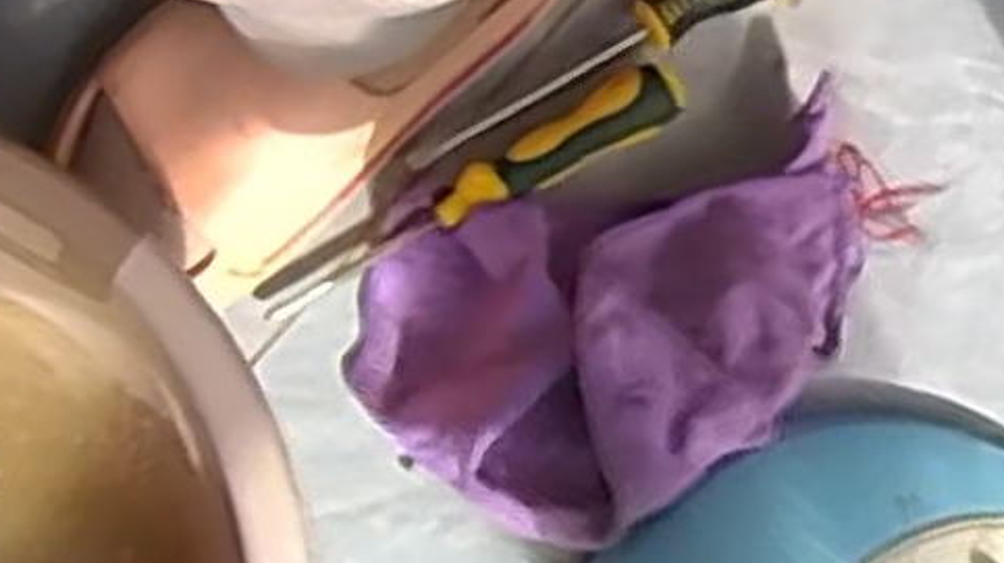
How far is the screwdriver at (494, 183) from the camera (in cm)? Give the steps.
Opposite edges: (256, 290), (681, 77)
Physical size across the view ≈ 20.2 cm
Apparent size = √((681 − 256)² + (290 − 77)²) = 475 px
Focal length ≈ 1610 px
Depth = focal length × physical size / apparent size = 1610 × 20.2 / 475 = 68.5 cm
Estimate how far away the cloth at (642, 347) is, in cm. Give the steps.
Opposite edges: (349, 391), (877, 199)
Physical size across the view ≈ 22.9 cm
Apparent size = √((877 − 349)² + (391 − 199)²) = 562 px
Depth = focal length × physical size / apparent size = 1610 × 22.9 / 562 = 65.6 cm
